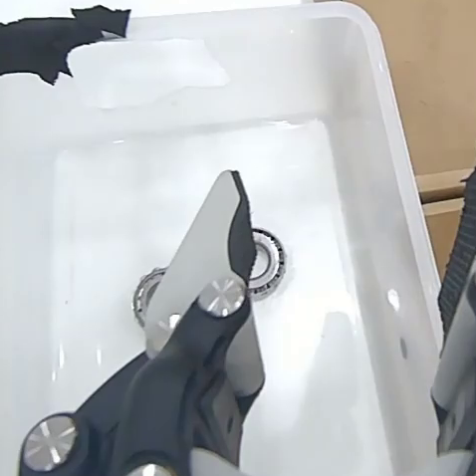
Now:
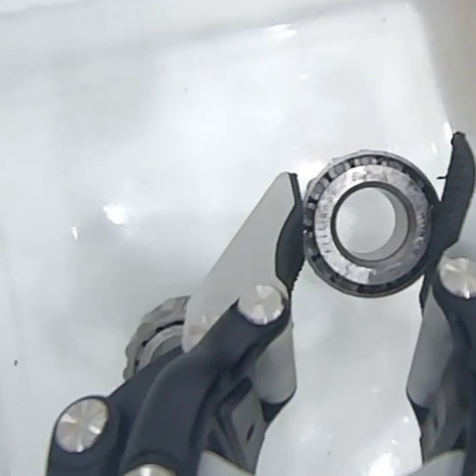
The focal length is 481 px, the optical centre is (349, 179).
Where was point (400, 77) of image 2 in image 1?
[311, 158]
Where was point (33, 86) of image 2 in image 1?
[105, 150]
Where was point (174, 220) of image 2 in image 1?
[171, 228]
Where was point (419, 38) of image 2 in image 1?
[324, 137]
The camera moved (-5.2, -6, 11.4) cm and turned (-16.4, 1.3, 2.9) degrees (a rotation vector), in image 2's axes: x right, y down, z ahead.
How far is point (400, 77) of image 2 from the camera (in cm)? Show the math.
In image 1: (311, 158)
Lens distortion: small
Corrected for the turn = (311, 158) rotated by (16.4, -1.3, -2.9) degrees = (293, 17)
Disparity in x = 293 - 400 = -107 px
Pixels from centre = 293 - 349 = -56 px
Depth = (focal length * move right - pixels from centre * move ahead) / disparity = (481 * (-5.2) - (-56) * 11.4) / (-107) = (-2501.2 - (-638.4)) / (-107) = -1862.8 / (-107) = 17.4 cm
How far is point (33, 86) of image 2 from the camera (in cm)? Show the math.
In image 1: (105, 150)
Lens distortion: too large to triangulate
Depth by eye ≈ 15.8 cm
